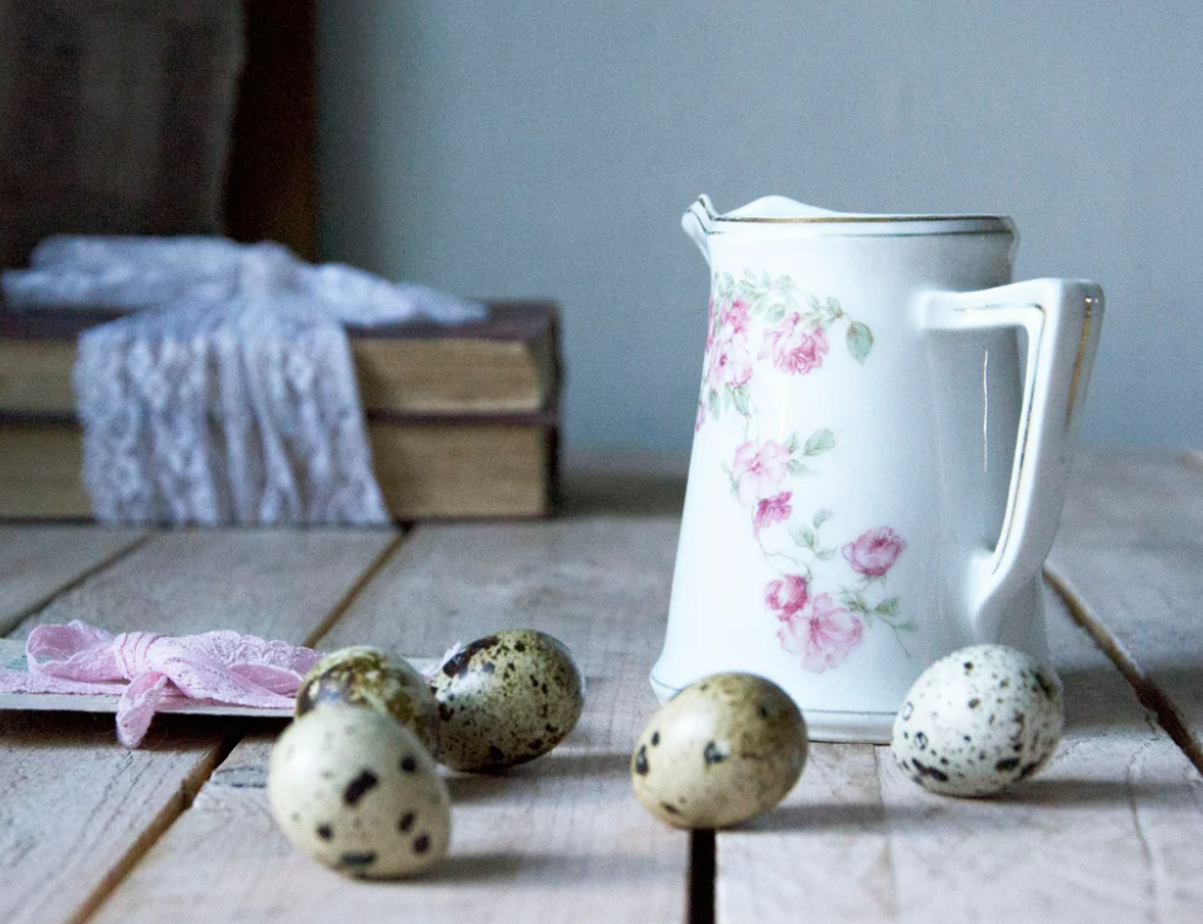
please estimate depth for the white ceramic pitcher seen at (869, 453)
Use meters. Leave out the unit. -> 0.443
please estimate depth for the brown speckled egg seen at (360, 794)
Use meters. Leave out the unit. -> 0.356
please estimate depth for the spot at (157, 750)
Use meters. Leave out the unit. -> 0.435
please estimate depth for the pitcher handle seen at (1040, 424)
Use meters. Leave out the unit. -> 0.426
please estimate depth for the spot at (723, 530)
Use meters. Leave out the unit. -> 0.456
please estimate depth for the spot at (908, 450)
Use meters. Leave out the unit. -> 0.444
